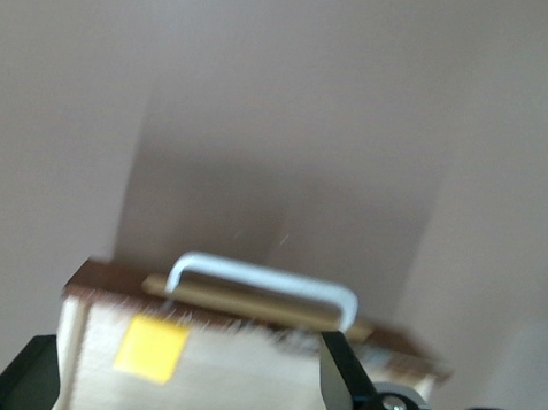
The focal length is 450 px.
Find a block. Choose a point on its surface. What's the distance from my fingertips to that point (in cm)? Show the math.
Where the fingertips would meet: at (189, 341), depth ≈ 16.4 cm
Block: at (149, 346), depth ≈ 36.6 cm
Ahead = object depth - fingertip depth = 36.6 - 16.4 = 20.2 cm
Right of the fingertips ≈ -4.6 cm
Down from the fingertips ≈ 7.8 cm
Total distance = sqrt(ahead^2 + right^2 + down^2) = sqrt(20.2^2 + (-4.6)^2 + 7.8^2) = 22.1 cm
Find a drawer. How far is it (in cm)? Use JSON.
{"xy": [239, 391], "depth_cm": 43.0}
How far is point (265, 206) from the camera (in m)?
0.51
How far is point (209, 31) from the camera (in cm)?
46.5
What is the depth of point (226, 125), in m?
0.49
